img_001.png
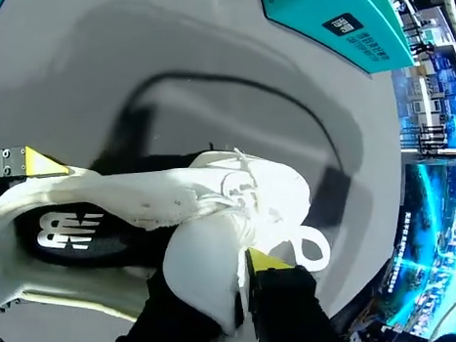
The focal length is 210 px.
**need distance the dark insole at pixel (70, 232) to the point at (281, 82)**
11.3in

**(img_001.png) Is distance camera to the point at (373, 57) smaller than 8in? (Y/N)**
N

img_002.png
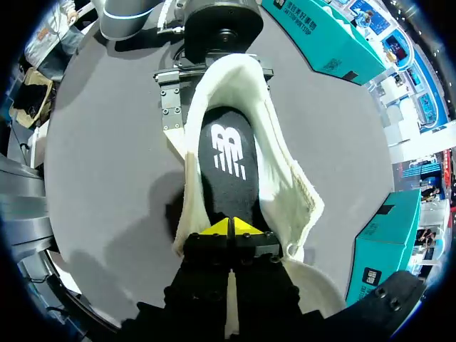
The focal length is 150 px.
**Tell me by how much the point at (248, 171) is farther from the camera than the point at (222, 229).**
2.1in

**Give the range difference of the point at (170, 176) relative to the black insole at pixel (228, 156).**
1.0in

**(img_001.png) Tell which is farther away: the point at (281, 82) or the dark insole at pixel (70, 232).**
the point at (281, 82)

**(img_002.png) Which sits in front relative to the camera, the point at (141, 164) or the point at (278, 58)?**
the point at (141, 164)

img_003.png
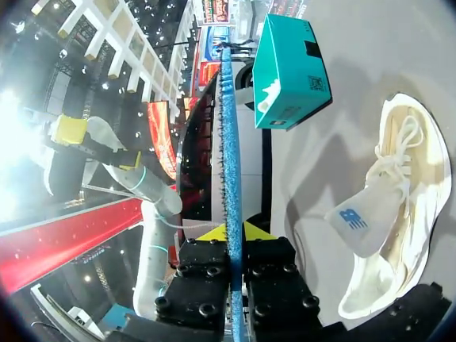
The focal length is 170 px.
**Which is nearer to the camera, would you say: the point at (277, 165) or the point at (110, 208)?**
the point at (277, 165)

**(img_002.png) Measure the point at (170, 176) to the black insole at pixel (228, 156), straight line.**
3.1in

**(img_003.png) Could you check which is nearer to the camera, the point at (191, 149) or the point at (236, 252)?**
the point at (236, 252)

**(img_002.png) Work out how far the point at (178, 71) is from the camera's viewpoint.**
5.1in

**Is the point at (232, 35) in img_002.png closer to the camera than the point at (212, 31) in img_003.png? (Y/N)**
Y

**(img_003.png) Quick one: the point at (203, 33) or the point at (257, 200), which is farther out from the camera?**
the point at (203, 33)

